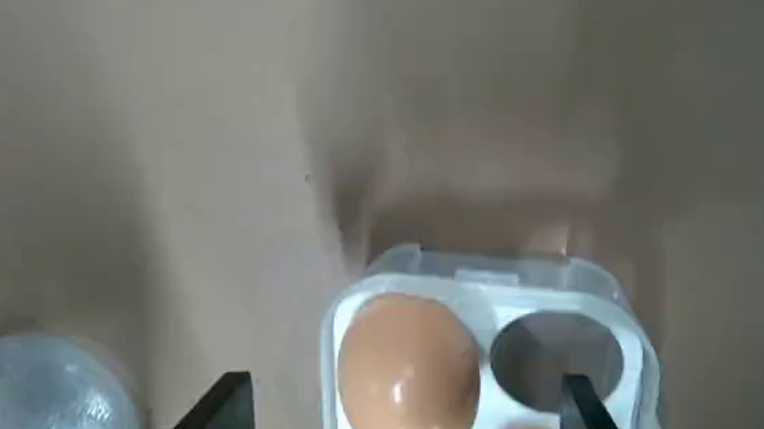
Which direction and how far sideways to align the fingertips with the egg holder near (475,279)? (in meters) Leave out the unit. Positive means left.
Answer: -0.020
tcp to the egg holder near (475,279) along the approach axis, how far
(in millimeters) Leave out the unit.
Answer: 12
